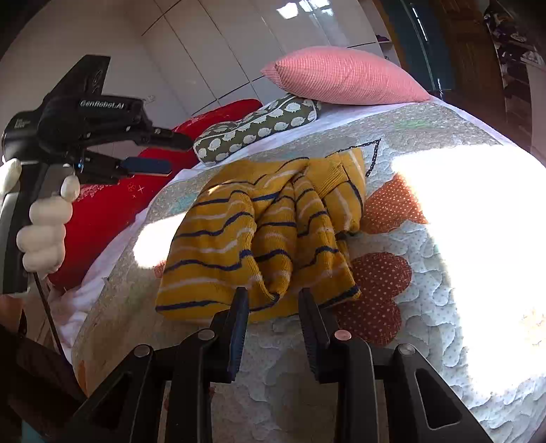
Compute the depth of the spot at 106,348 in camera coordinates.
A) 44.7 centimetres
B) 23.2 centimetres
B
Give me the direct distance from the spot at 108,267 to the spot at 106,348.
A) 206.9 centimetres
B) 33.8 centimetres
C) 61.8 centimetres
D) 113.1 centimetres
B
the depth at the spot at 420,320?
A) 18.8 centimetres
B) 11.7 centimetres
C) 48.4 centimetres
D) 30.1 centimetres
B
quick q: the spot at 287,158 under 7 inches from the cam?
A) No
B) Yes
A
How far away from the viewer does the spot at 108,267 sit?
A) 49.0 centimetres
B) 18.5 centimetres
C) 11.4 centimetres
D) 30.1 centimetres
A
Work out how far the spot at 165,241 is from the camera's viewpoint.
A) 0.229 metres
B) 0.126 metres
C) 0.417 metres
C
